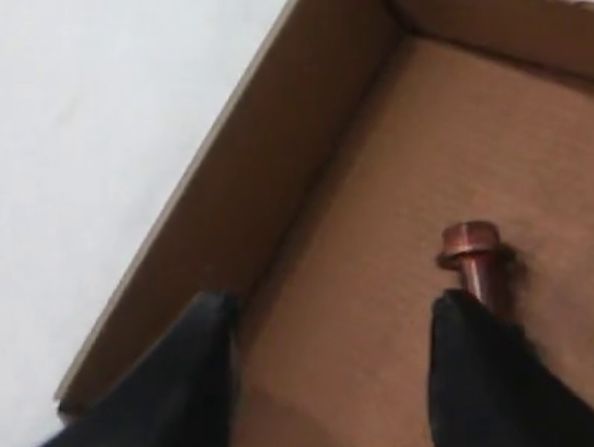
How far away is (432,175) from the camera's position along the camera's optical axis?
21.8 cm

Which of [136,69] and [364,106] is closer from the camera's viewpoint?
[364,106]

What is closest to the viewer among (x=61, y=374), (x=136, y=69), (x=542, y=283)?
(x=542, y=283)

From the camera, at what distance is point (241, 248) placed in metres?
0.219

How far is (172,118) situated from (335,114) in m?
0.080

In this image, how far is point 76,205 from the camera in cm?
29.0

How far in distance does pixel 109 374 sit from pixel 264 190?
0.214 feet

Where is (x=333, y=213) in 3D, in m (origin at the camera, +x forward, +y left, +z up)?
(0.230, -0.012, 0.003)

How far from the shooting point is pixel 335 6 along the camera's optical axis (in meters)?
0.210

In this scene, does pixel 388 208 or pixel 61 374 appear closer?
pixel 388 208

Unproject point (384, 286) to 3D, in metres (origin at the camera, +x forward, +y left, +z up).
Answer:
(0.214, -0.025, -0.018)

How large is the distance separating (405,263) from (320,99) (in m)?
0.056

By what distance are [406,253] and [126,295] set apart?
7.9 cm

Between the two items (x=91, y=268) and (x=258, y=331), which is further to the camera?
(x=91, y=268)

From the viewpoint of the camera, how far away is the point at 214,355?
0.095 m

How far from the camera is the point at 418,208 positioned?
21.7 cm

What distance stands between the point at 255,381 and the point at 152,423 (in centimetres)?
14.9

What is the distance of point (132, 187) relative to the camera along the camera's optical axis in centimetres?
27.9

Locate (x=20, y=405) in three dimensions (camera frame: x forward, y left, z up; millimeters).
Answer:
(269, 96, -63)

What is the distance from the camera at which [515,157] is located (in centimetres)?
20.7

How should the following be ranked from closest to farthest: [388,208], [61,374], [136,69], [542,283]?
[542,283], [388,208], [61,374], [136,69]

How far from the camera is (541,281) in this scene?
19.4cm
